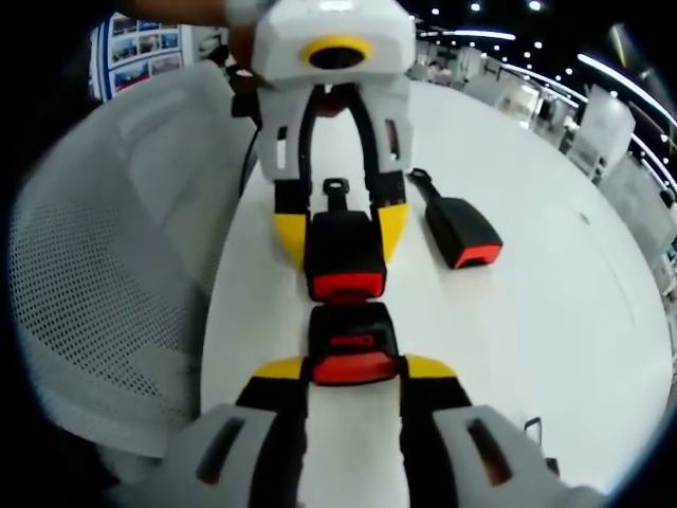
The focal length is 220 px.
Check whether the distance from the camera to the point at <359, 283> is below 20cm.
yes
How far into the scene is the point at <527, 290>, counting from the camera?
16.0cm
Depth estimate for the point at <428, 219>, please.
19.9cm
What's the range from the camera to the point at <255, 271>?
17.1cm
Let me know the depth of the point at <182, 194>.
16.1cm
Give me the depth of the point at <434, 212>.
18.8cm
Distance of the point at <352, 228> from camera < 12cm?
no
